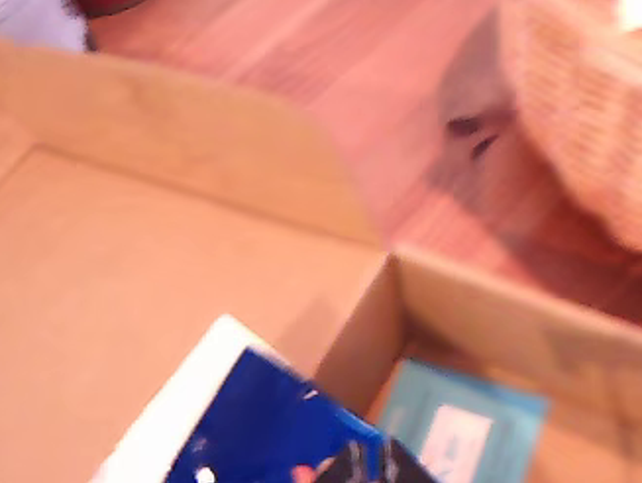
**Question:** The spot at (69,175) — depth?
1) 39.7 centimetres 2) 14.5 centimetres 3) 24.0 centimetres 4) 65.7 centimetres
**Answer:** 1) 39.7 centimetres

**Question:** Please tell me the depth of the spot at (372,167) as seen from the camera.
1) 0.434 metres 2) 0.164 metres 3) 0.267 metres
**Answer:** 1) 0.434 metres

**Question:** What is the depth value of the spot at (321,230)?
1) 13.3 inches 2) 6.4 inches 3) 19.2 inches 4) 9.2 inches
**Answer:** 1) 13.3 inches

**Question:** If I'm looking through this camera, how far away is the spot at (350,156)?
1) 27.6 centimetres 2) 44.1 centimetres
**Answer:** 2) 44.1 centimetres

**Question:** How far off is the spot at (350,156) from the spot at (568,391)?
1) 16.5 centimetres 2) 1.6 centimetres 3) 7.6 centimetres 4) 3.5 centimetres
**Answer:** 1) 16.5 centimetres

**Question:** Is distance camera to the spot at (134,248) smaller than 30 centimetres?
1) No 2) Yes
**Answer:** 1) No

